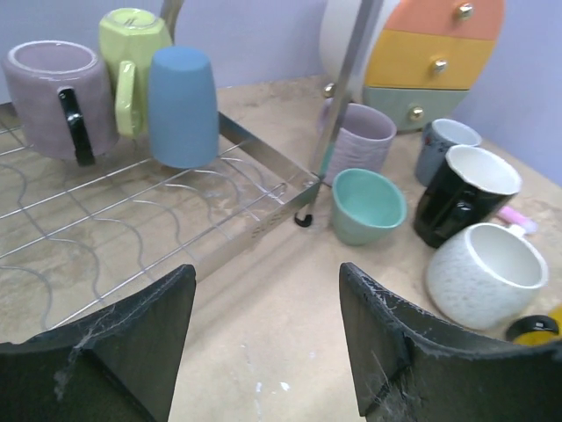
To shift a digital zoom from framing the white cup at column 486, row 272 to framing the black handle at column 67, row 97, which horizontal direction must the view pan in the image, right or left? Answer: Left.
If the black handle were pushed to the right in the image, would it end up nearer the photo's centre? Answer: Yes.
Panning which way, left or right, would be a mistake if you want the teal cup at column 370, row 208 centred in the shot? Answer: Left.
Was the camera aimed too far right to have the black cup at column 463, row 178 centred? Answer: No.
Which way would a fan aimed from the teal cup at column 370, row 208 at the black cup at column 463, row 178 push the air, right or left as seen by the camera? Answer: Right.
